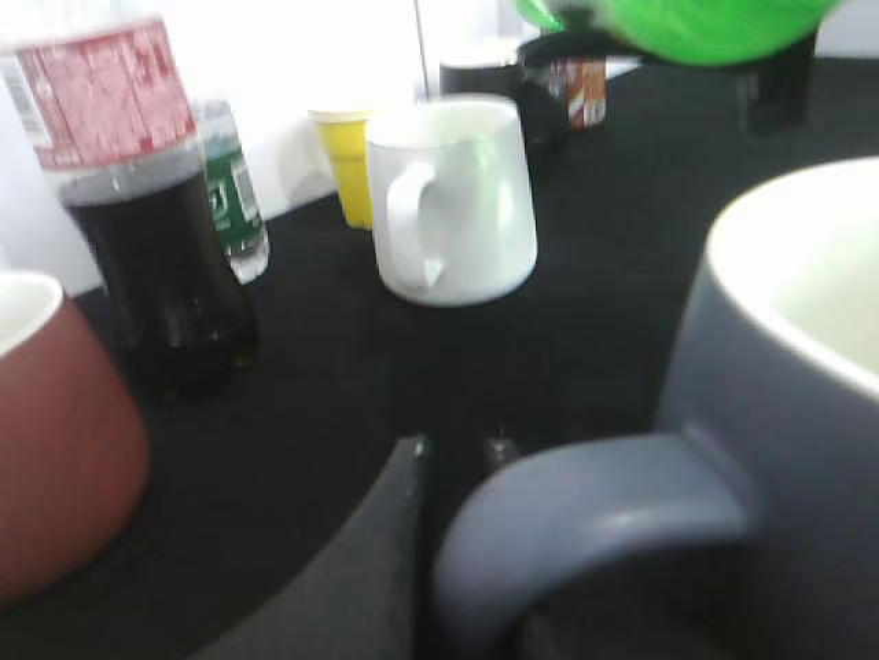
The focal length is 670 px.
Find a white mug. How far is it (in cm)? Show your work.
Location: (460, 200)
Edge pixels: (373, 208), (532, 194)
Size in the image = √((532 - 373)² + (208 - 194)²) = 160 px
Real size ≈ 8.1 cm
Depth = focal length · real size / size in the image = 670 · 8.1 / 160 = 33.9 cm
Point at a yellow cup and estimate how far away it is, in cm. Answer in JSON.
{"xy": [345, 157], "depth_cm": 42.4}
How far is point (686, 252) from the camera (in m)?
0.352
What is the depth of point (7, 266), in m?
0.382
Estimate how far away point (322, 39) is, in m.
0.480
